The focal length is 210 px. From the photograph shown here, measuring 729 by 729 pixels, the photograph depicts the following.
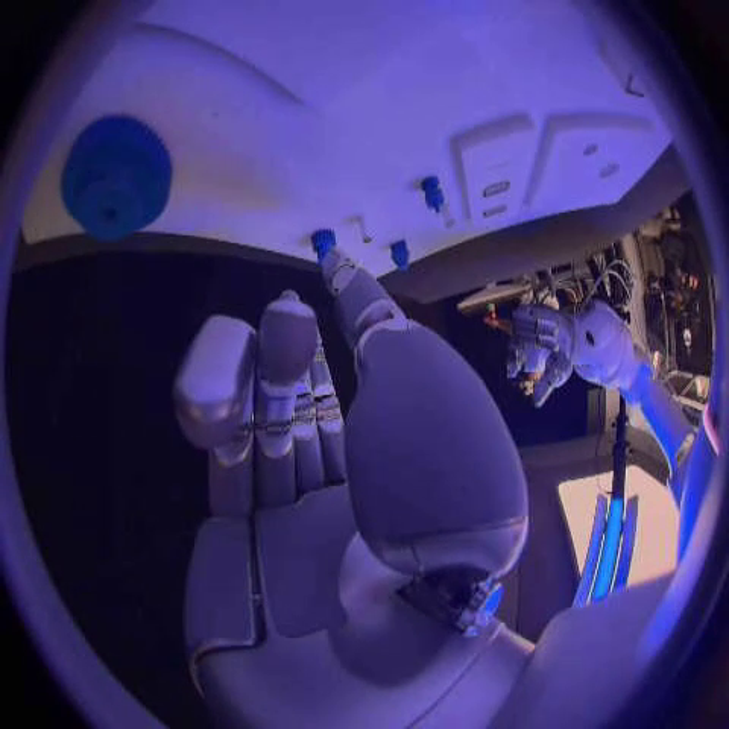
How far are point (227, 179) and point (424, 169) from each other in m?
0.123

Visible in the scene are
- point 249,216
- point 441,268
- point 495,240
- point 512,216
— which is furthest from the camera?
point 441,268

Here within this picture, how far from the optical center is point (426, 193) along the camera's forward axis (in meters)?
0.126

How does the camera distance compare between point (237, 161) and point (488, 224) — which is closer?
point (237, 161)

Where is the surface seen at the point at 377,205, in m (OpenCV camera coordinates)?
(0.014, -0.102, 0.143)

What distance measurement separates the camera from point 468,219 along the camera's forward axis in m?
0.175

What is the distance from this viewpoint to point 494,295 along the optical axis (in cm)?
130.5

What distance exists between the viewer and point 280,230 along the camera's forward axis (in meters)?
0.141

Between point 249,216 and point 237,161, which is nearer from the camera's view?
point 237,161

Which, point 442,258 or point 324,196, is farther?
point 442,258

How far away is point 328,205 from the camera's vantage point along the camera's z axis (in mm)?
131

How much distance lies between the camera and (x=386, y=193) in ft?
0.429

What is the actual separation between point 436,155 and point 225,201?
0.134 m

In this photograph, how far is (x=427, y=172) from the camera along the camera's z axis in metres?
0.112

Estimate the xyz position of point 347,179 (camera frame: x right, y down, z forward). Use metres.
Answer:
(-0.009, -0.095, 0.110)

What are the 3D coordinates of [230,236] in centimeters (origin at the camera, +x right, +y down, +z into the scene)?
(-9.9, -7.8, 12.4)

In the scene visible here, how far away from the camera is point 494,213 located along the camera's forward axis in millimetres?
151

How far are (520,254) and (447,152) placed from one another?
313 mm

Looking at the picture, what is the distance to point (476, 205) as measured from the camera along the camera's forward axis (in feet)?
0.457

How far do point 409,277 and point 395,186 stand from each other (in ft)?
0.755

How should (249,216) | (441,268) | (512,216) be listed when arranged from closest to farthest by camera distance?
(249,216)
(512,216)
(441,268)

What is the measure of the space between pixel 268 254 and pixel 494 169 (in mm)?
194

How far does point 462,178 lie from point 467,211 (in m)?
0.063
